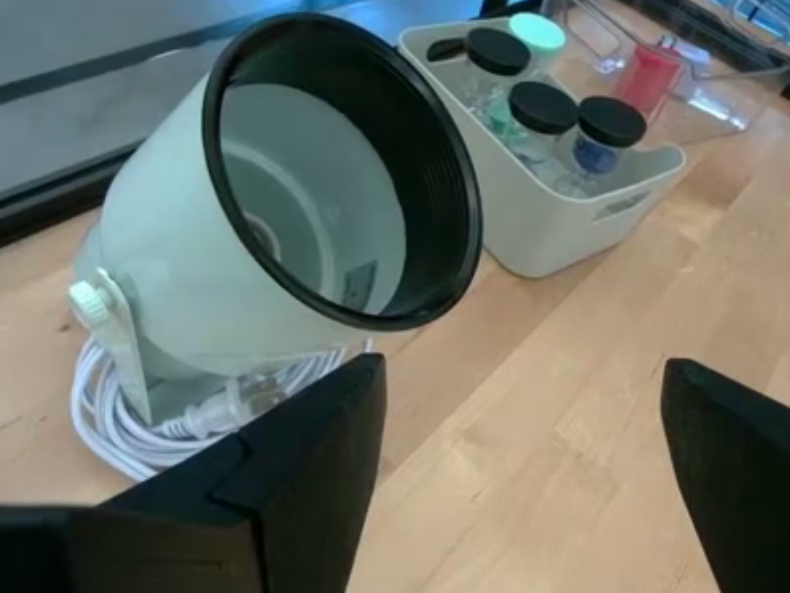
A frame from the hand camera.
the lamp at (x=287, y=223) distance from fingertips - 21 cm
